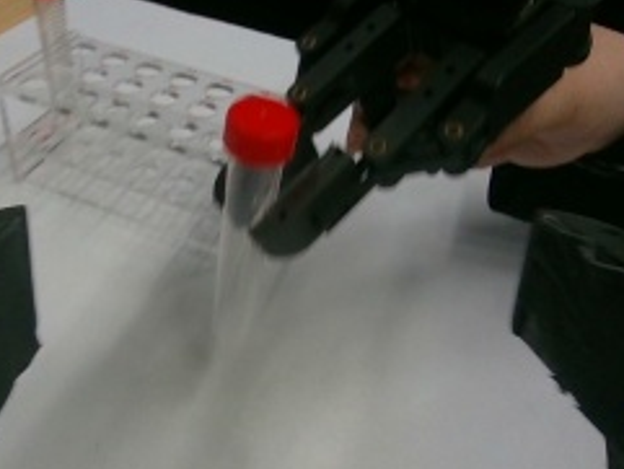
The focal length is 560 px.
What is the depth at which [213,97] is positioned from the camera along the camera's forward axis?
32.6 cm

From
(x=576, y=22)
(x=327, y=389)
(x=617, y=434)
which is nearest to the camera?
(x=617, y=434)

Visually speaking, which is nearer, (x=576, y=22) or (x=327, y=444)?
(x=576, y=22)

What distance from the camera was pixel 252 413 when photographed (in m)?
0.264

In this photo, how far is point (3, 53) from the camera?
17.63 inches

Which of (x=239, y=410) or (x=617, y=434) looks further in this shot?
(x=239, y=410)

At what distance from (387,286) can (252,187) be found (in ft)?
0.615

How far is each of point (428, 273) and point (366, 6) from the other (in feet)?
0.609

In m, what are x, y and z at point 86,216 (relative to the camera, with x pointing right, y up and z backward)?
(-0.139, 0.011, -0.331)

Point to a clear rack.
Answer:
(120, 120)

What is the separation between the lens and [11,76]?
0.972 ft

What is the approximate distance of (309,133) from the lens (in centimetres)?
21.0

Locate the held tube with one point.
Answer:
(252, 182)

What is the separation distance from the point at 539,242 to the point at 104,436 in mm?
216

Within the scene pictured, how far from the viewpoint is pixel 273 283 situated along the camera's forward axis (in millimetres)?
323

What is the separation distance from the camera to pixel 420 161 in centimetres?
18.3

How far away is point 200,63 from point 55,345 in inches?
12.03

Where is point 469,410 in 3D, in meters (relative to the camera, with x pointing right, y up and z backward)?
(0.075, -0.085, -0.290)

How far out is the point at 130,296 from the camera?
29.5 centimetres
